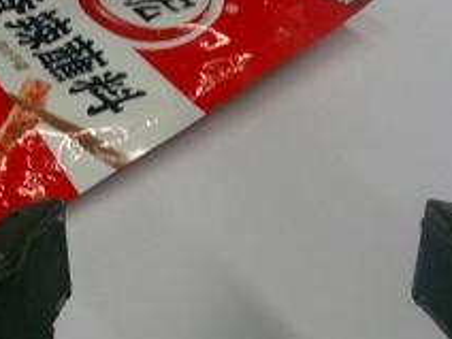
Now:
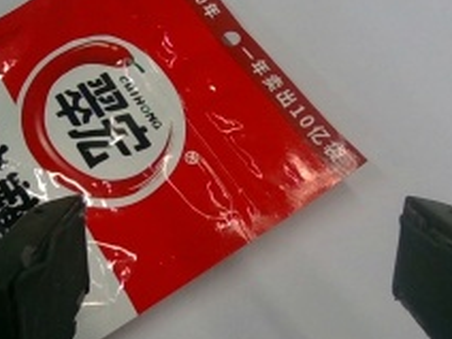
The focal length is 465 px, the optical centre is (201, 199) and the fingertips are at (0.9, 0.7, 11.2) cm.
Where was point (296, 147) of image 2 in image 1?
[313, 0]
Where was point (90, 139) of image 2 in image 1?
[143, 5]
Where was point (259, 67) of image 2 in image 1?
out of view
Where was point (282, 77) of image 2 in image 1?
out of view
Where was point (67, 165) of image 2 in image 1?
[125, 23]
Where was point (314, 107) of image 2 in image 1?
out of view
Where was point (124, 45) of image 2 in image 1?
out of view
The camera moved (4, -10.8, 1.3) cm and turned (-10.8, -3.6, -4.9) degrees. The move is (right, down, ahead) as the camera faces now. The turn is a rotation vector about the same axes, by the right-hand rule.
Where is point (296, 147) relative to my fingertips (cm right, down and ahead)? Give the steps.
Match in image 1: (313, 0)
Lens distortion: small
Without the rotation = (313, 0) rotated by (10.8, 3.6, 4.9) degrees = (381, -106)
Shift in y = -106 - 147 = -253 px
Pixels from centre = -106 - 199 = -305 px
Depth = (focal length * move down - pixels from centre * move ahead) / shift = (465 * (-10.8) - (-305) * 1.3) / (-253) = (-5022 - (-396.5)) / (-253) = -4625.5 / (-253) = 18.3 cm
Right of the camera = (x - centre x) * depth / focal length = (296 - 201) * 18.3 / 465 = 3.7 cm
Down from the camera = (y - centre y) * depth / focal length = (147 - 199) * 18.3 / 465 = -2.0 cm
From the fingertips = (right, down, depth) - fingertips = (3.7, -2.0, 18.3) - (0.9, 0.7, 11.2) = (2.8, -2.7, 7.1) cm
Between the fingers? no
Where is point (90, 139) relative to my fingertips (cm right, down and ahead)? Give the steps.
Match in image 1: (143, 5)
Lens distortion: small
Without the rotation = (143, 5) rotated by (10.8, 3.6, 4.9) degrees = (190, -110)
Shift in y = -110 - 139 = -249 px
Pixels from centre = -110 - 199 = -309 px
Depth = (focal length * move down - pixels from centre * move ahead) / shift = (465 * (-10.8) - (-309) * 1.3) / (-249) = (-5022 - (-401.7)) / (-249) = -4620.3 / (-249) = 18.6 cm
Right of the camera = (x - centre x) * depth / focal length = (90 - 201) * 18.6 / 465 = -4.4 cm
Down from the camera = (y - centre y) * depth / focal length = (139 - 199) * 18.6 / 465 = -2.4 cm
From the fingertips = (right, down, depth) - fingertips = (-4.4, -2.4, 18.6) - (0.9, 0.7, 11.2) = (-5.3, -3.1, 7.4) cm
Between the fingers? no
